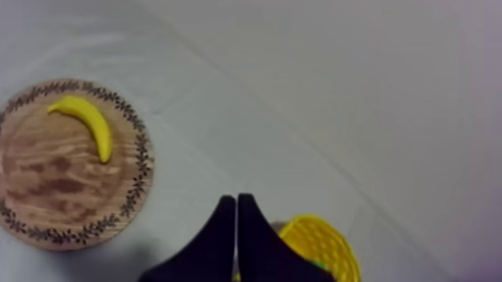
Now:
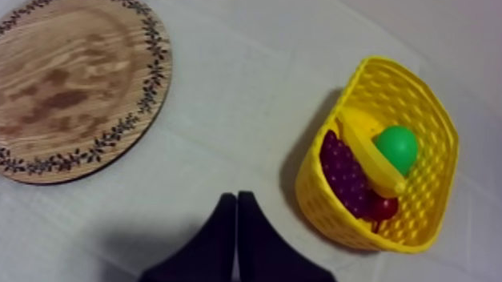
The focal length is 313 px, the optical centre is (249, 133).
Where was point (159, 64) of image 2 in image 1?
[142, 179]
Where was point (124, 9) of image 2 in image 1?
[124, 120]
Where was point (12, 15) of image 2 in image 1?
[32, 91]
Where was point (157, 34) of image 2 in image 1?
[145, 152]
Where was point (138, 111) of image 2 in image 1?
[120, 214]
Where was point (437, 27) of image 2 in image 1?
[383, 177]
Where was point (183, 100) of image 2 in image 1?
[154, 212]
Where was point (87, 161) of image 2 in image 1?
[76, 241]
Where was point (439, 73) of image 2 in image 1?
[376, 213]
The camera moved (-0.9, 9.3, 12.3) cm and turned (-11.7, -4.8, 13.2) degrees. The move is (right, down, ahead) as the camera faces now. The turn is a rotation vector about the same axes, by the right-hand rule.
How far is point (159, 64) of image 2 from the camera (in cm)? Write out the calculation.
In image 1: (142, 179)
Lens distortion: too large to triangulate
Estimated depth ≈ 36.9 cm
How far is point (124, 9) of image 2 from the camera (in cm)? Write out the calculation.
In image 1: (124, 120)
Lens distortion: too large to triangulate
Estimated depth ≈ 39.1 cm
